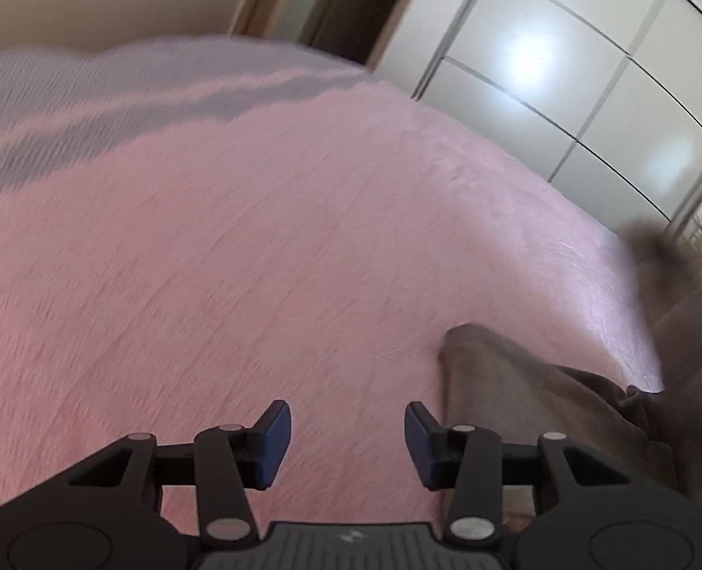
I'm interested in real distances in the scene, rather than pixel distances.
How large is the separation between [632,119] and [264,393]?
8.305 feet

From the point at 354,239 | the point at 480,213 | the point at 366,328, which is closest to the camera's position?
the point at 366,328

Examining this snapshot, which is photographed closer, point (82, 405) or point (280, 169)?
point (82, 405)

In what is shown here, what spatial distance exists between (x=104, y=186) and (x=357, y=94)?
0.808 metres

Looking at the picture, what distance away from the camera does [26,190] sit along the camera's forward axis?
24.1cm

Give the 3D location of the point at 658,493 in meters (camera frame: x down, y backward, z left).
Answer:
(0.038, -0.056, -0.059)

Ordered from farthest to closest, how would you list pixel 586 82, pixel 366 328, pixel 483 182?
pixel 586 82 → pixel 483 182 → pixel 366 328

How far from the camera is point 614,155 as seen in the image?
1985 millimetres

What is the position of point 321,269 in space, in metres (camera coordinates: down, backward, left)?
(-0.013, -0.347, 0.025)

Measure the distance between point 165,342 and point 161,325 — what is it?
12mm

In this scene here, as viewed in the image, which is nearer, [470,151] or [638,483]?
[638,483]

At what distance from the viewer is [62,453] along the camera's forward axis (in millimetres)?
147

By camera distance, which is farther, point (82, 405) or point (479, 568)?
point (82, 405)

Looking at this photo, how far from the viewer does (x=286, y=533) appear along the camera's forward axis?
0.190 feet

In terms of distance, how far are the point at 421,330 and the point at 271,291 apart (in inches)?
5.11

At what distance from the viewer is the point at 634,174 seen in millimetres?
2003

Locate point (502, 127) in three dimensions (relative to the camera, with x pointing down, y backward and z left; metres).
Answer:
(-0.879, -2.086, -0.828)

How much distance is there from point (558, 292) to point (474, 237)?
162 mm

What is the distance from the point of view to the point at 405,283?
39.3cm

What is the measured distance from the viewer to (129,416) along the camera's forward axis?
17.9 cm

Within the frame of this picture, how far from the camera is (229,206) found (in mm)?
358

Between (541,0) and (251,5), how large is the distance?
1.549 m

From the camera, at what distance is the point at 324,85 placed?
34.40 inches
